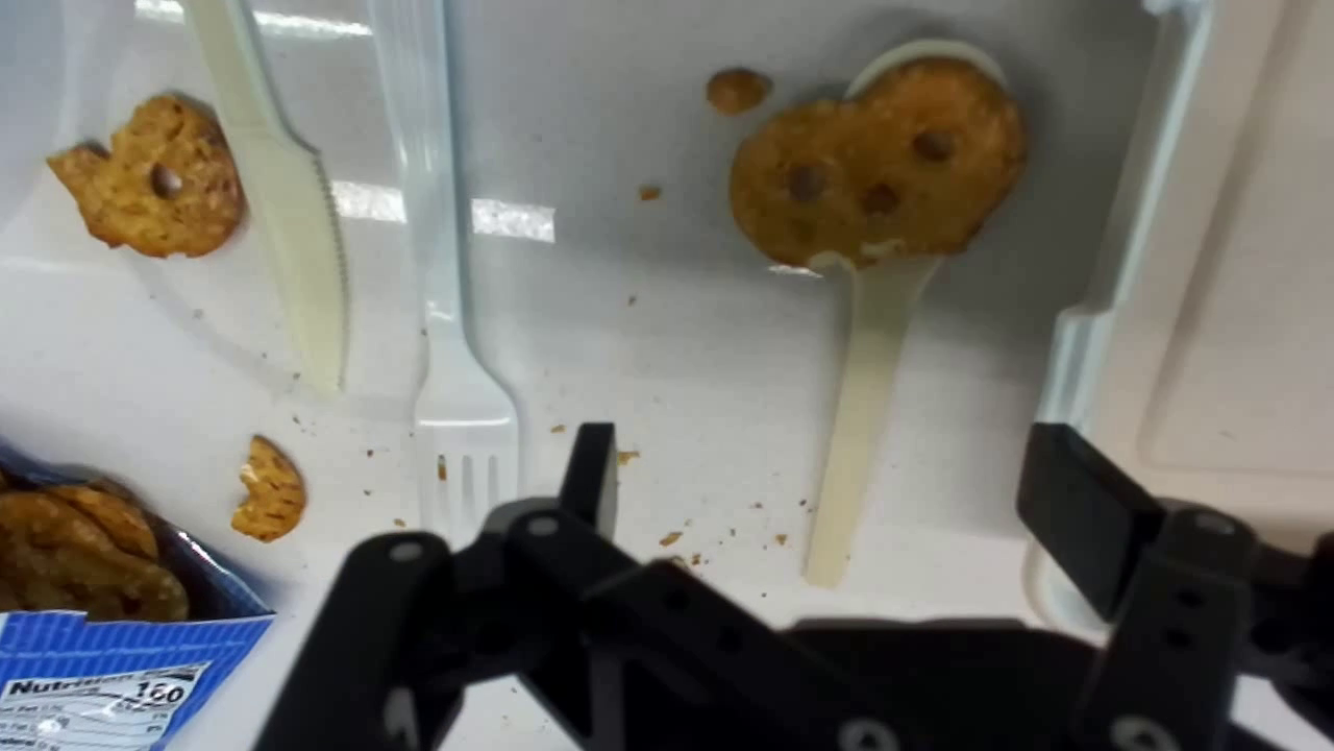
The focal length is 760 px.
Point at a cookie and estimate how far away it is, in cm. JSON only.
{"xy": [872, 175], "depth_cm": 16.2}
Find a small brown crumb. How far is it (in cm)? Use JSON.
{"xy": [738, 87], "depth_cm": 16.4}
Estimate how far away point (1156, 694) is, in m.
0.074
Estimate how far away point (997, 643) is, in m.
0.093
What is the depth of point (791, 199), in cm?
16.5
